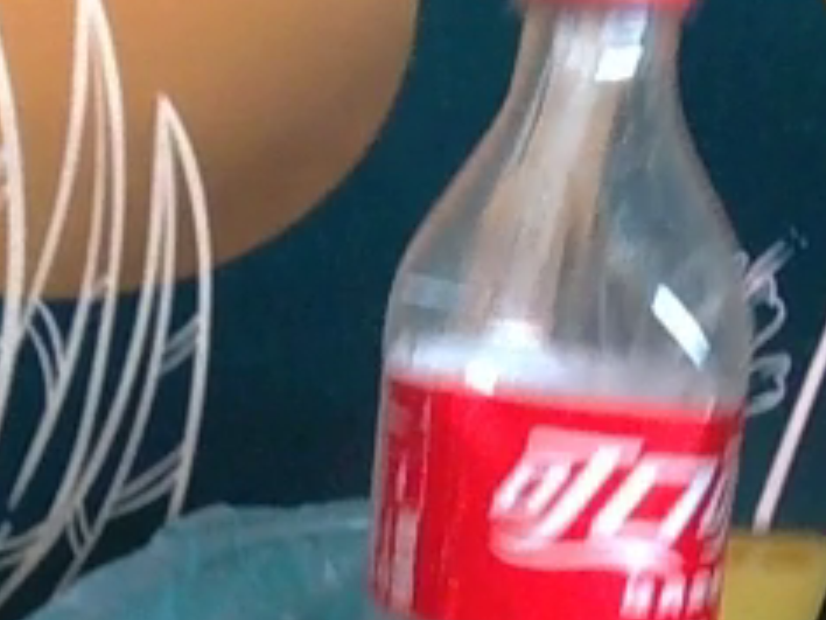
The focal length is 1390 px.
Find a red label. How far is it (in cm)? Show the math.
Pixel: (547, 527)
Edges: (379, 505), (724, 543)
Span in the image = √((724 - 379)² + (543 - 505)²) = 347 px
Real span ≈ 6.1 cm
Depth = focal length · real span / span in the image = 1390 · 6.1 / 347 = 24.4 cm
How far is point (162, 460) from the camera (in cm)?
52.2
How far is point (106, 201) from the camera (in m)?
0.462
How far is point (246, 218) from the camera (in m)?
0.479
